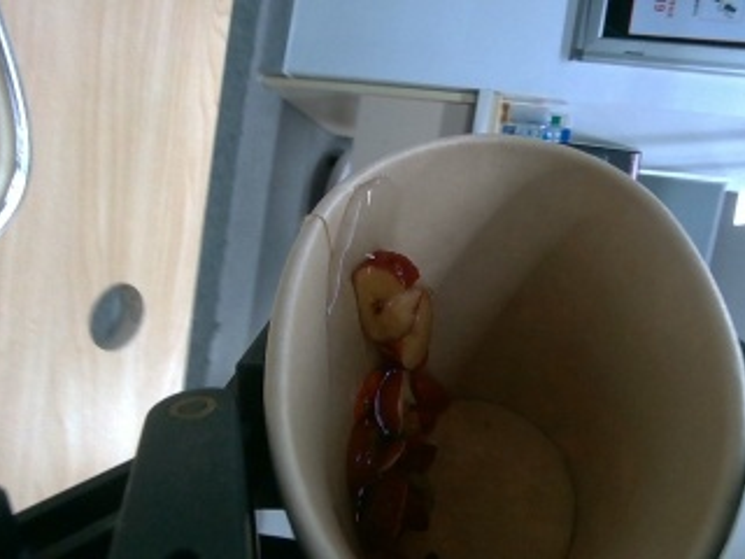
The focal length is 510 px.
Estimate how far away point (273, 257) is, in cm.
178.7
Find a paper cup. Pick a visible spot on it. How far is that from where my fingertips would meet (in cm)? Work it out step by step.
Where the fingertips would meet: at (476, 308), depth ~ 11.2 cm
Paper cup: at (587, 362), depth ~ 12.4 cm
Forward = object depth - fingertip depth = 12.4 - 11.2 = 1.2 cm
Right of the fingertips ~ 2.8 cm
Down from the fingertips ~ 1.4 cm
Distance = sqrt(forward**2 + right**2 + down**2) = sqrt(1.2**2 + 2.8**2 + 1.4**2) = 3.4 cm
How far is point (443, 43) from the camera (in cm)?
143.1
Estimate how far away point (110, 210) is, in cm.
34.7
